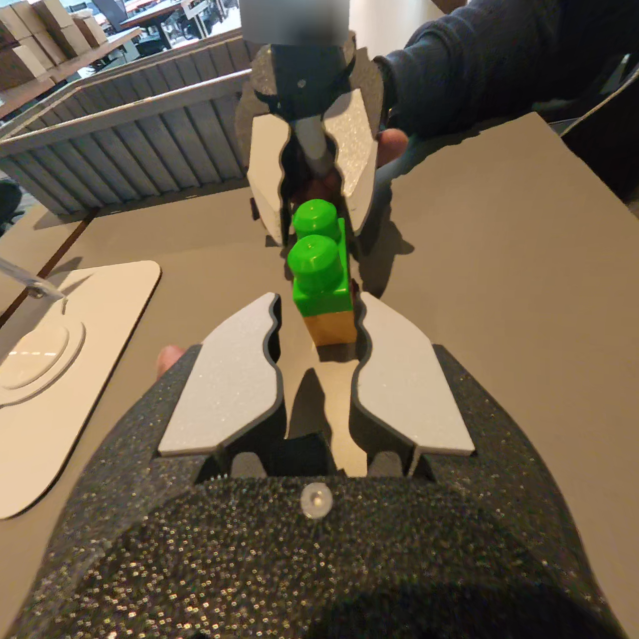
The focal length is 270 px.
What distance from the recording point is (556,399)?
145 mm

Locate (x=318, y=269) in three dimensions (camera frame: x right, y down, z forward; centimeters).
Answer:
(-0.1, -2.5, 13.2)

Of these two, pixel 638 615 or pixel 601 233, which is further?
pixel 601 233

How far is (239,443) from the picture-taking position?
0.066m

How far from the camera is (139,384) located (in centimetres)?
20.8

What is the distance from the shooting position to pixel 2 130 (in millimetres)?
375

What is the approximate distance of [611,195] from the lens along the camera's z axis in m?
0.215

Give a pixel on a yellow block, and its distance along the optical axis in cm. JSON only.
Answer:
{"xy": [330, 326], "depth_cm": 16.7}

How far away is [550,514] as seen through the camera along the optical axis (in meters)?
0.052

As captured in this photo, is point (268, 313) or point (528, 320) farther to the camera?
point (528, 320)

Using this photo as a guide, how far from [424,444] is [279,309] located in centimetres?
8.3

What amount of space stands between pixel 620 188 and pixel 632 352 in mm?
163

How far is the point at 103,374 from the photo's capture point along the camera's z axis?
0.714ft

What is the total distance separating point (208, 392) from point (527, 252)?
0.237m

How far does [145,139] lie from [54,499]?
36.6cm

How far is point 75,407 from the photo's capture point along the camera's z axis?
0.205 m

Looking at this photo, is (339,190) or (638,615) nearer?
(638,615)

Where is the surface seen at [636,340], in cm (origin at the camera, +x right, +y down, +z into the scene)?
(18.1, 1.2, 15.3)
